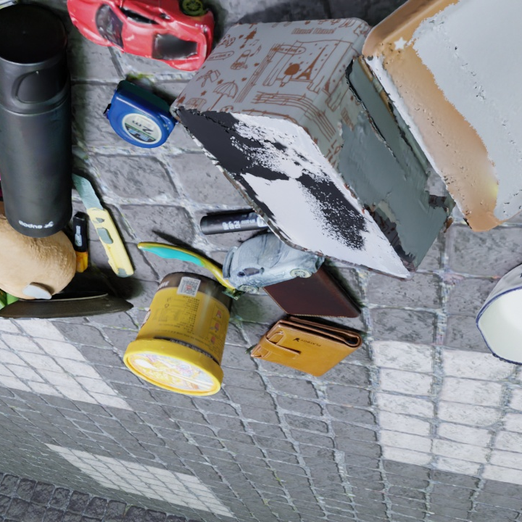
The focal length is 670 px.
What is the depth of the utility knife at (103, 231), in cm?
74.7
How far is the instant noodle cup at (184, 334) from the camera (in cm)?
79.9
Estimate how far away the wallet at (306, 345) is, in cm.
84.6
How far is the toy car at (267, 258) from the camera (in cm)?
65.2
